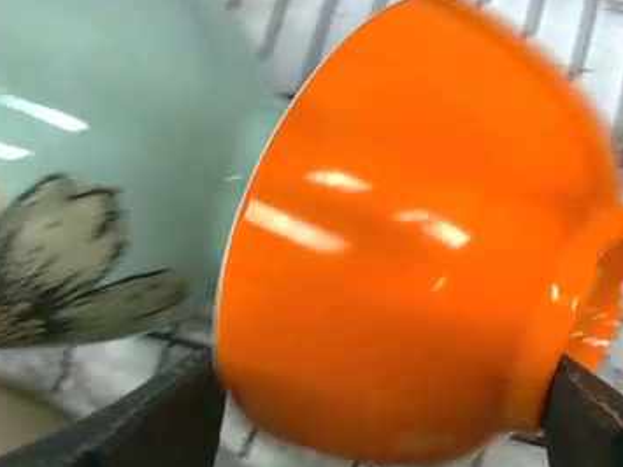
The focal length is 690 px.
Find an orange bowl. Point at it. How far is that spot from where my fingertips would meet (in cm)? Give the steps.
Where the fingertips would meet: at (378, 373), depth: about 14.9 cm
Orange bowl: at (437, 234), depth: about 12.8 cm
Forward = object depth - fingertip depth = 12.8 - 14.9 = -2.1 cm
Right of the fingertips: about 1.2 cm
Down from the fingertips: about -2.8 cm
Total distance = sqrt(forward^2 + right^2 + down^2) = sqrt((-2.1)^2 + 1.2^2 + (-2.8)^2) = 3.7 cm
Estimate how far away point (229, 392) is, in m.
0.141
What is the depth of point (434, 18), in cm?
14.5
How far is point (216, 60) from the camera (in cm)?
16.7
